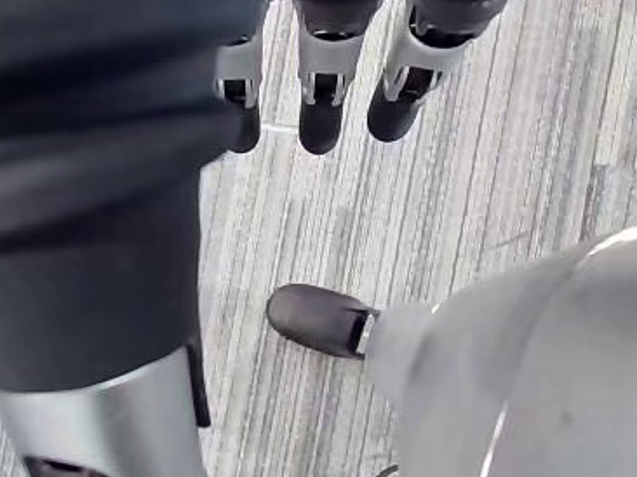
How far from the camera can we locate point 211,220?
64.9cm

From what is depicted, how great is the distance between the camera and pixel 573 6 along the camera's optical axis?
0.682m

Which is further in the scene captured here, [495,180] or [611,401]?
[495,180]

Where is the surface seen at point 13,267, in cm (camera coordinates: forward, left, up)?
(4.6, 2.9, -0.3)

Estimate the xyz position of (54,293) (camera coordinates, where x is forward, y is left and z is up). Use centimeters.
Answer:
(4.8, 2.6, -0.5)

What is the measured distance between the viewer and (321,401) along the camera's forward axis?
0.599m

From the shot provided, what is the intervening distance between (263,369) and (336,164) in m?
0.263

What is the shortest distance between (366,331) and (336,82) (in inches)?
16.56

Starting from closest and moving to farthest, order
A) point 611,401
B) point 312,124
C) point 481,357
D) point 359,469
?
point 611,401 → point 481,357 → point 312,124 → point 359,469

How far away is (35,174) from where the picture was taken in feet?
0.146

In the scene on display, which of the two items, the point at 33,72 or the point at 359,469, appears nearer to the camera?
the point at 33,72

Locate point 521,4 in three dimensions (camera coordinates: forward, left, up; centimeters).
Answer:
(68.7, -23.7, 27.7)

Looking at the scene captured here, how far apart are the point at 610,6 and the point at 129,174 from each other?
2.519 ft

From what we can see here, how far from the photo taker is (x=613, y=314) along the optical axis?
0.292ft

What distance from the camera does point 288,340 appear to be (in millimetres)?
615

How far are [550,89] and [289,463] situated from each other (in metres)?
0.531

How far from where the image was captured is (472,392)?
0.467ft

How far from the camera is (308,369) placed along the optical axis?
60.6 centimetres

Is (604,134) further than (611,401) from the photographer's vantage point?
Yes

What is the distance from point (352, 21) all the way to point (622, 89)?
645 millimetres

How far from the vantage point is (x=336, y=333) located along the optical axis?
1.834ft

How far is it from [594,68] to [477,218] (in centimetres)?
22.0

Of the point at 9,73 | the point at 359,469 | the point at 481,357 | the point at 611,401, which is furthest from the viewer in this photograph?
the point at 359,469
